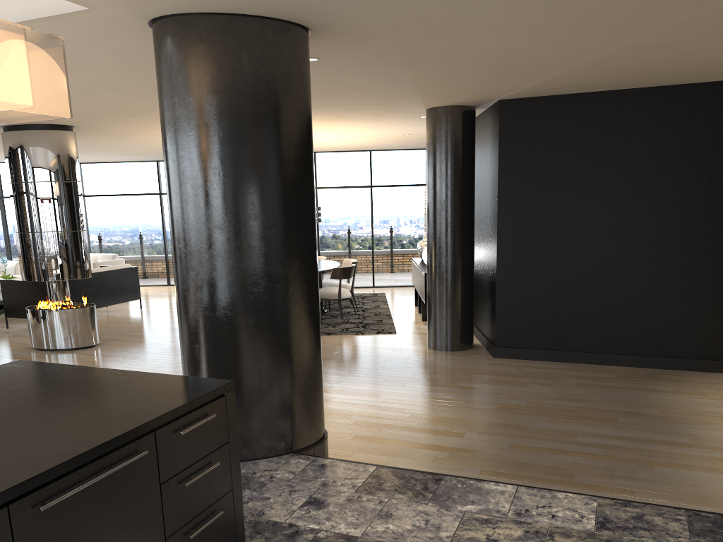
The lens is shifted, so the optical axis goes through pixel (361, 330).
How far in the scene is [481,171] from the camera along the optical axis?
7.47 metres

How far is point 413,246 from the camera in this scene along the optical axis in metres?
12.7

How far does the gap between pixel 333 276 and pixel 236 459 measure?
269 inches

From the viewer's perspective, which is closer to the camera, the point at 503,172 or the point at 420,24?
the point at 420,24

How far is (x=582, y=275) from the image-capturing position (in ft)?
21.1

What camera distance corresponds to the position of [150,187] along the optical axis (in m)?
13.7

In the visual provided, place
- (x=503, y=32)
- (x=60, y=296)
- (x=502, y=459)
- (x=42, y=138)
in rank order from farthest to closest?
(x=60, y=296), (x=42, y=138), (x=502, y=459), (x=503, y=32)

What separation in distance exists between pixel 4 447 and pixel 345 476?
2.02m

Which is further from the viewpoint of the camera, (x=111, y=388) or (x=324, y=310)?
(x=324, y=310)

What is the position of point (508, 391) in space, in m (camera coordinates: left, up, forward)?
(-1.35, -0.56, 5.73)

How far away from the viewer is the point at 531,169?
642cm

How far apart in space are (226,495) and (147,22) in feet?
8.54

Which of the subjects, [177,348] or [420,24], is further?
[177,348]

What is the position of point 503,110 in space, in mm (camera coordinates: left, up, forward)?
(-1464, 2267, 6412)

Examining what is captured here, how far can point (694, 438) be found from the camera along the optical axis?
14.8 feet

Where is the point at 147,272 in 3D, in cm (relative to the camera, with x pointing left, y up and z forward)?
(481, 131, 1405)

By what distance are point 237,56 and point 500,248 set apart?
404cm

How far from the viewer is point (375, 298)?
37.0 ft

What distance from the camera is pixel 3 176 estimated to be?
12.8 m

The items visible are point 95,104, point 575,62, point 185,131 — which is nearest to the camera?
point 185,131

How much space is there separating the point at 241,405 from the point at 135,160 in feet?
36.8

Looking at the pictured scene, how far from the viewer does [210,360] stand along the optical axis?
12.0ft

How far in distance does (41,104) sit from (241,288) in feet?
5.61
